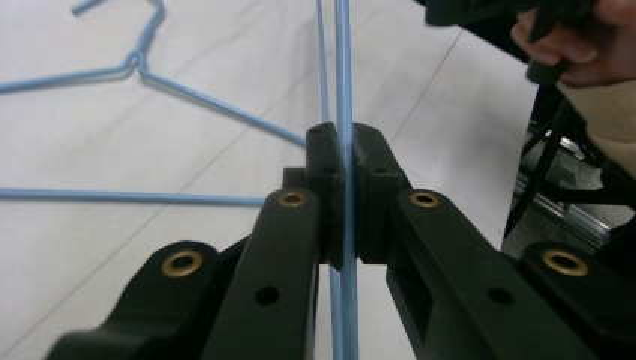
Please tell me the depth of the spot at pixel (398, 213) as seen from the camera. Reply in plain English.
The depth of the spot at pixel (398, 213) is 7.8 cm.
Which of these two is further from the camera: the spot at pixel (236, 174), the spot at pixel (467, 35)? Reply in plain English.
In this photo, of the spot at pixel (236, 174) and the spot at pixel (467, 35), the more distant one is the spot at pixel (467, 35).
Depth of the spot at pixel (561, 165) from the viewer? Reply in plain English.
In this image, the depth of the spot at pixel (561, 165) is roughly 133.2 cm.
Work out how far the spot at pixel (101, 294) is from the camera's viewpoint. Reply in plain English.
The depth at the spot at pixel (101, 294) is 15.8 cm.
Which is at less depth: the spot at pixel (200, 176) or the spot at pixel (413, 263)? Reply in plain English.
Between the spot at pixel (200, 176) and the spot at pixel (413, 263), the one more in the foreground is the spot at pixel (413, 263).
